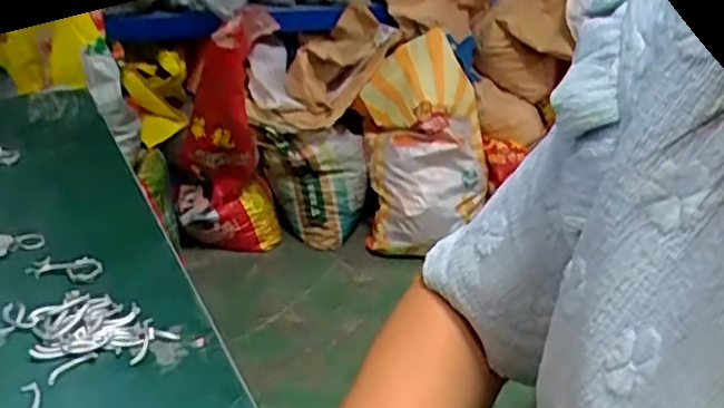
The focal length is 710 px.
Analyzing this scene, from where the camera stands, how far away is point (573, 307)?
273 mm

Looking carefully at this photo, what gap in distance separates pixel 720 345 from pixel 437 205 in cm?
170.8

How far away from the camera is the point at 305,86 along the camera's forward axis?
1921 millimetres

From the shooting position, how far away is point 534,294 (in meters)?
0.336

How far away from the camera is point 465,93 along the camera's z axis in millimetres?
1946

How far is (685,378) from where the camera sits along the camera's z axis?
0.696ft

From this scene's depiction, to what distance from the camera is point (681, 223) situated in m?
0.238

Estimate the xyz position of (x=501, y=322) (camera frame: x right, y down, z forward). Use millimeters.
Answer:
(69, 59, 350)

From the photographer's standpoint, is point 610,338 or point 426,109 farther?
point 426,109

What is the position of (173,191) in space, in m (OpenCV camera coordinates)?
(-0.496, -0.034, 1.855)

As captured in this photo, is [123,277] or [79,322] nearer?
[79,322]

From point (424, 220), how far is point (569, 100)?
1644 millimetres

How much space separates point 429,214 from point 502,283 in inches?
62.29

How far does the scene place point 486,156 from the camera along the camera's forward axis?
1.928 meters

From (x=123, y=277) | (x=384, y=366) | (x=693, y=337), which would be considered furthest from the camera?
(x=123, y=277)

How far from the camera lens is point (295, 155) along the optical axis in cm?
191.7

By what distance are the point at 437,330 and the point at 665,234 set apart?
0.503ft

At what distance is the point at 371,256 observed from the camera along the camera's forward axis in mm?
1957

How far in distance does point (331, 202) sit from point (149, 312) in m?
1.510

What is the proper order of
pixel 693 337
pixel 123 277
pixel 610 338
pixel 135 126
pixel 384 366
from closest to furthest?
pixel 693 337
pixel 610 338
pixel 384 366
pixel 123 277
pixel 135 126

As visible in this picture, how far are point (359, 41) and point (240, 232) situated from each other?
2.087 feet

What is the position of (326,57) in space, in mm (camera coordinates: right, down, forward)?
(-97, -406, 1955)
